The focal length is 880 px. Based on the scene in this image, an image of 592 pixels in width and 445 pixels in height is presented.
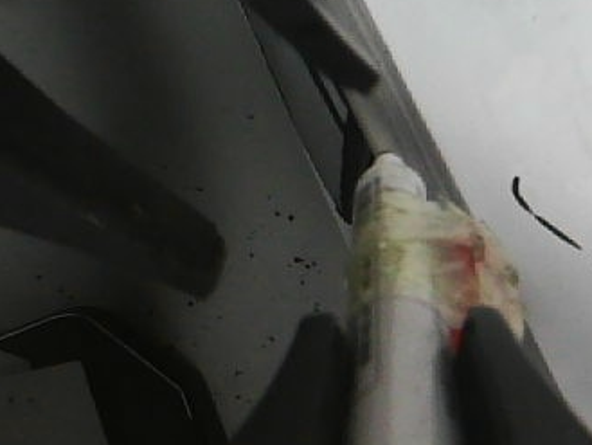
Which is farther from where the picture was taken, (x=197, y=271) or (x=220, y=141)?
(x=220, y=141)

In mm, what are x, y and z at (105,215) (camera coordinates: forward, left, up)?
(145, 30, 1)

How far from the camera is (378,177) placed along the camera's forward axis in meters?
0.15

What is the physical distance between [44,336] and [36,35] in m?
0.45

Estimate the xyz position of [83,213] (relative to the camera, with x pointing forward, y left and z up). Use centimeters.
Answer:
(14.4, 3.3, 0.2)

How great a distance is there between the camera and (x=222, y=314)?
46.48 inches

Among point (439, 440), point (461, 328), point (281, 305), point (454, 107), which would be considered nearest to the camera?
point (439, 440)

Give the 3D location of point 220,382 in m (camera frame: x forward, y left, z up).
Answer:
(1.151, 0.092, -0.199)

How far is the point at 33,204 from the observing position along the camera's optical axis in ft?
0.47

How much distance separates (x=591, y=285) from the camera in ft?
0.75

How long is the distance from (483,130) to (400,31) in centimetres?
4.2

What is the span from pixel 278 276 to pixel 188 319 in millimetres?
126

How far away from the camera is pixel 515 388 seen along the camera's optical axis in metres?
0.09

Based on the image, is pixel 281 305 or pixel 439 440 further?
pixel 281 305

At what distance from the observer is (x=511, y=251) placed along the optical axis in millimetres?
244

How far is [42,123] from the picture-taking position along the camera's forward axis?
0.503 feet

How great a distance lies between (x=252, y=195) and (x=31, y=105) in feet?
3.47

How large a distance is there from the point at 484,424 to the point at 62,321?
3.450ft

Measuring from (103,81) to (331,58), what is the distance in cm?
117.2

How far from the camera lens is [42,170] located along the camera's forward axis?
141mm

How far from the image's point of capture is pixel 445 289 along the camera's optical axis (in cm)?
11.8

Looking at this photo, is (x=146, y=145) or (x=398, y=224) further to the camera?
(x=146, y=145)

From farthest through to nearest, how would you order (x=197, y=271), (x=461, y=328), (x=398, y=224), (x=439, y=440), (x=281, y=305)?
(x=281, y=305) → (x=197, y=271) → (x=398, y=224) → (x=461, y=328) → (x=439, y=440)
